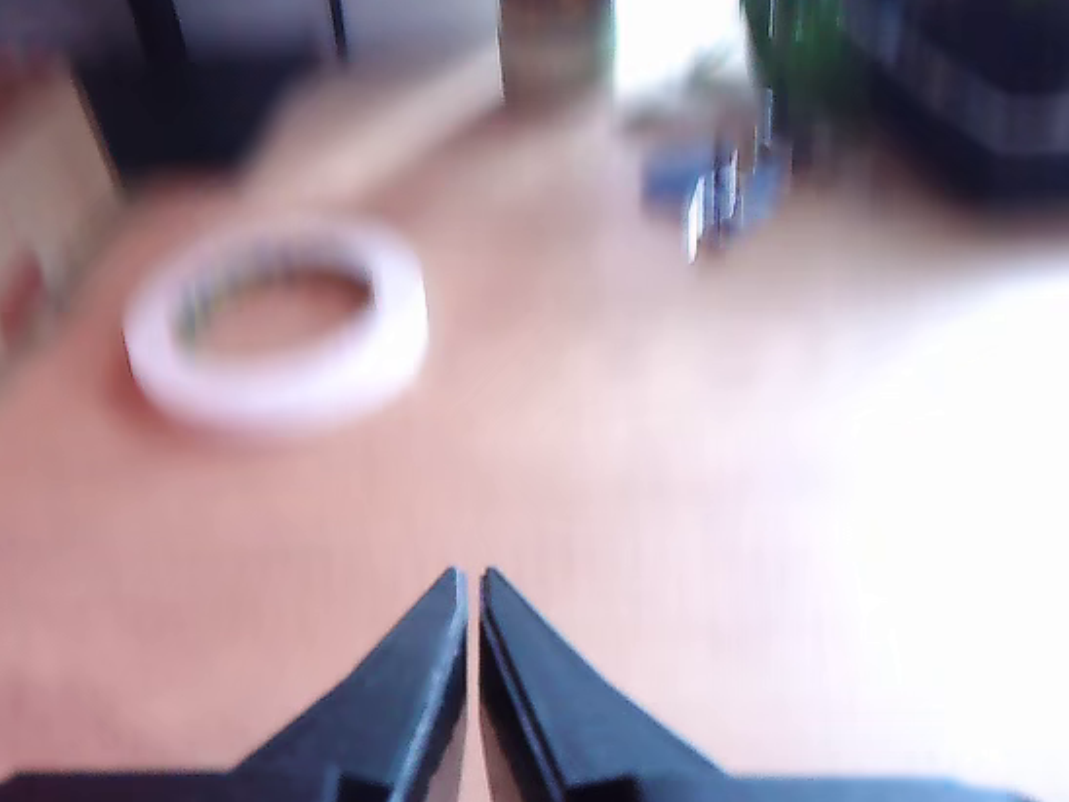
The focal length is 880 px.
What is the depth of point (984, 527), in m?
0.25
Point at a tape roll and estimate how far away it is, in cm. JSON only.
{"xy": [320, 385], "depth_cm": 30.6}
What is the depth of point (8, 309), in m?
0.35
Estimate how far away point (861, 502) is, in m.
0.26
